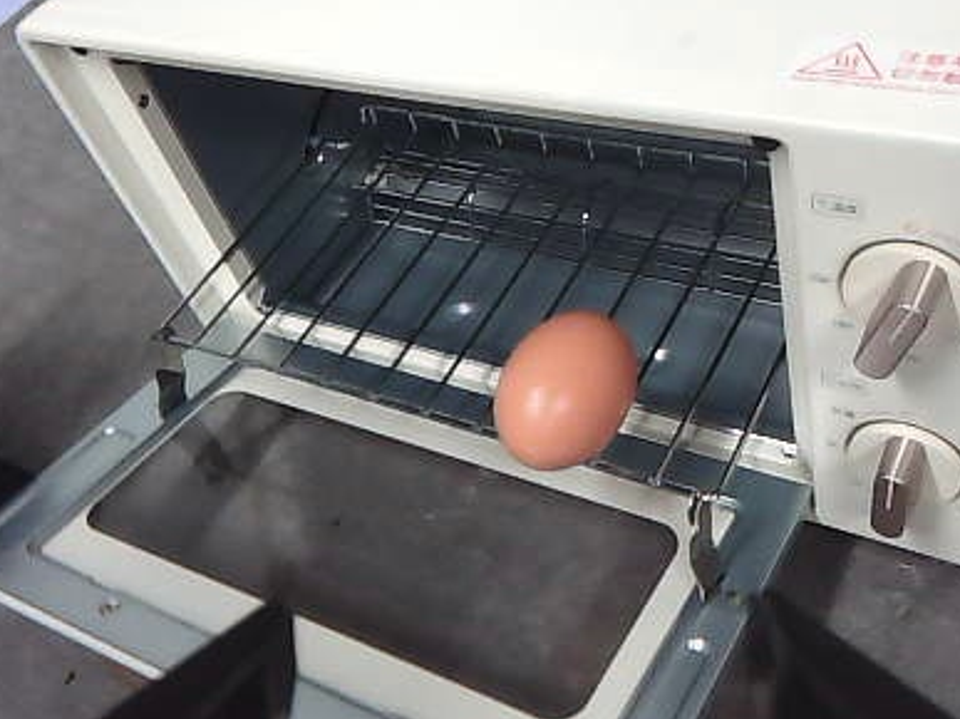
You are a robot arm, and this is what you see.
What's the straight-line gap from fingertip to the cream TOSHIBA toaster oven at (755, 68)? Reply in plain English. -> It's 20.8 cm.
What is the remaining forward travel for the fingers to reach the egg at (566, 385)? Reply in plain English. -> Roughly 22.1 cm.
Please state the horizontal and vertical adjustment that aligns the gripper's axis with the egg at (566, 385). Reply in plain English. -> It's 1.5 cm to the right and 6.1 cm down in the gripper's frame.
